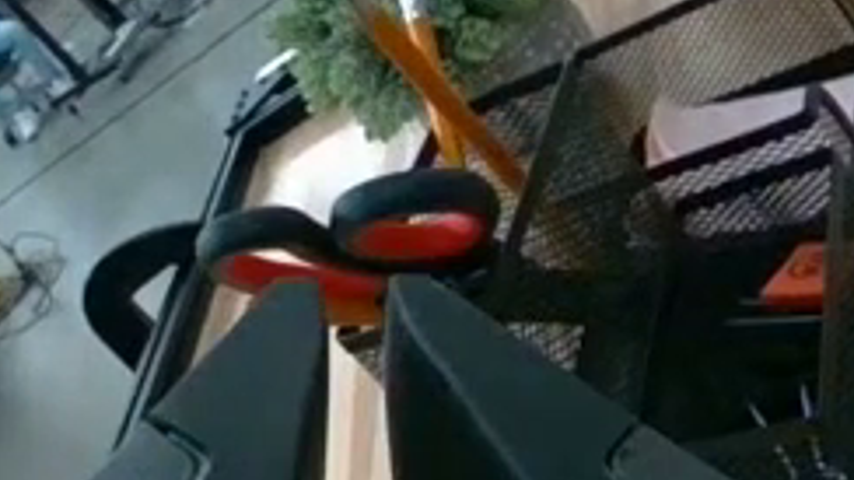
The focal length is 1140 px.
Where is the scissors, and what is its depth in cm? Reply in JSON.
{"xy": [414, 218], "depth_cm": 25.4}
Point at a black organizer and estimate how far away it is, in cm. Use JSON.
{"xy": [649, 250], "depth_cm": 36.2}
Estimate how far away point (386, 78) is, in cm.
51.6
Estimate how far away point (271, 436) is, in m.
0.072
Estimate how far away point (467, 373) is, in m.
0.082
